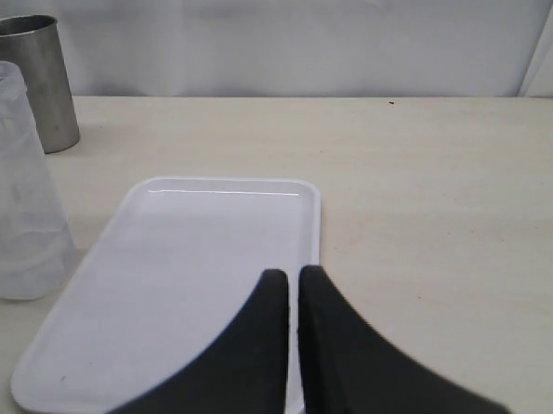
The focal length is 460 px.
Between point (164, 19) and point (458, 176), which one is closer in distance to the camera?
point (458, 176)

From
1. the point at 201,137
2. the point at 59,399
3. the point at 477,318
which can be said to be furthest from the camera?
the point at 201,137

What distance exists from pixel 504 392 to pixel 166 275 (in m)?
0.255

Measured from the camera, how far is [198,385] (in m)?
0.064

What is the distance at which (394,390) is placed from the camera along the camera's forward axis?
2.43 inches

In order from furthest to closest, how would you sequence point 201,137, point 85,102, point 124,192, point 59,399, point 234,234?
1. point 85,102
2. point 201,137
3. point 124,192
4. point 234,234
5. point 59,399

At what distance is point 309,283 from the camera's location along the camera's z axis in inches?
4.09

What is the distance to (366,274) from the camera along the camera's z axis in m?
0.376

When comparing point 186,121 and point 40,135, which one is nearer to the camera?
point 40,135

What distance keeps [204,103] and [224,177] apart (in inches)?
9.56

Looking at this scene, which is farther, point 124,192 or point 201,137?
point 201,137

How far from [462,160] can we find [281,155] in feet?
0.678

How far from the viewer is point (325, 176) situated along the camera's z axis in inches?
19.80

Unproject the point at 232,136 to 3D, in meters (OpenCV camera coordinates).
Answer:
(-0.057, -0.091, 0.592)

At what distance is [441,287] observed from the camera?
362mm

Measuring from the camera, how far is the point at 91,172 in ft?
1.732

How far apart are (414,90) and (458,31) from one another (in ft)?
0.319

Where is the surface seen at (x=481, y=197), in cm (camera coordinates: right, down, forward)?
(20.5, -1.0, 46.1)

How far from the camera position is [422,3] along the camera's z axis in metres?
0.596

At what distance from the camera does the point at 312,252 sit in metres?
0.382

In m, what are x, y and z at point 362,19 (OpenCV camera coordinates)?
(0.116, -0.254, 0.615)

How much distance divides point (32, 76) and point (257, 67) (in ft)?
0.983
